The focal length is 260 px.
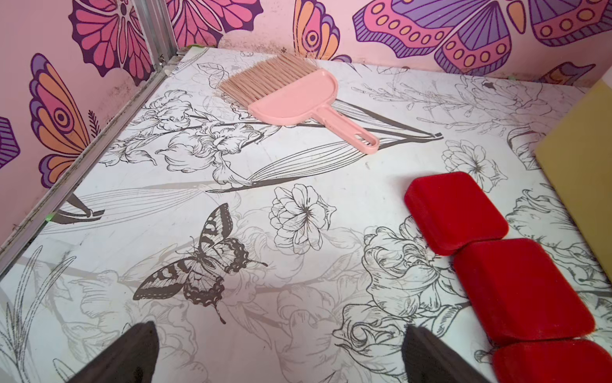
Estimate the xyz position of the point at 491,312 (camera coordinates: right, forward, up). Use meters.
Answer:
(0.112, 0.173, -0.069)

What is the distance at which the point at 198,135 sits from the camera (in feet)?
0.886

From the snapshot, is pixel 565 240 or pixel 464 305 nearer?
pixel 464 305

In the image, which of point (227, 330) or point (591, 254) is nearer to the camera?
point (227, 330)

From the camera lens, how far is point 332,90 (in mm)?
323

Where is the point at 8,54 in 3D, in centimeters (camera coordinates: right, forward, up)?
(-28.6, 22.7, 12.4)

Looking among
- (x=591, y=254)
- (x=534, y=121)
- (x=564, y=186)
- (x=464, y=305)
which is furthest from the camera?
(x=534, y=121)

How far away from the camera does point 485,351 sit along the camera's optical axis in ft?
0.569

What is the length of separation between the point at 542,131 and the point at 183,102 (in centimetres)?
40.2

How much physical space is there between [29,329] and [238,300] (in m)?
0.133

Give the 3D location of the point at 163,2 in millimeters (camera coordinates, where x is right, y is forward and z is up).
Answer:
(-205, 358, 253)

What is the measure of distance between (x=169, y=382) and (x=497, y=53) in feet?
1.641

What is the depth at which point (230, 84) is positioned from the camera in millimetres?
317

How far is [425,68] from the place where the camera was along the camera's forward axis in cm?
40.7

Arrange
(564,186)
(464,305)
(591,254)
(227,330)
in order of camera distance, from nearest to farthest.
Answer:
(227,330), (464,305), (591,254), (564,186)

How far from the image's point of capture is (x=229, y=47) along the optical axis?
1.358ft

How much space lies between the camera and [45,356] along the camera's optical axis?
5.72 inches

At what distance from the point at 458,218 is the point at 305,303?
126mm

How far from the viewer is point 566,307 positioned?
0.558 feet

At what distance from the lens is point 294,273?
0.625 feet

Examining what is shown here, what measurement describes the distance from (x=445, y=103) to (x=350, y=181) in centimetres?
17.5

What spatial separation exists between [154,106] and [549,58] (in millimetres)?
516

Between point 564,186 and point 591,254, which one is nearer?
point 591,254
